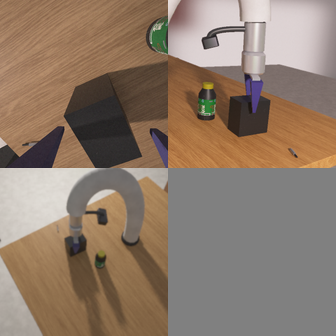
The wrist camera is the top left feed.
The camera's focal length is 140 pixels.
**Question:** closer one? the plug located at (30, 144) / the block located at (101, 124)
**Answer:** The block

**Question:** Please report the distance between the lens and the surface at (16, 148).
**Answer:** 277 millimeters

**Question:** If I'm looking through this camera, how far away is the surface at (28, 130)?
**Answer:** 260 millimeters

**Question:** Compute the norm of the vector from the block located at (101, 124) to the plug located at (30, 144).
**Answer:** 183 millimeters

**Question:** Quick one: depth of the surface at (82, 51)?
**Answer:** 205 millimeters

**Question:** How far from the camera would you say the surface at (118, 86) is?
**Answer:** 218 millimeters

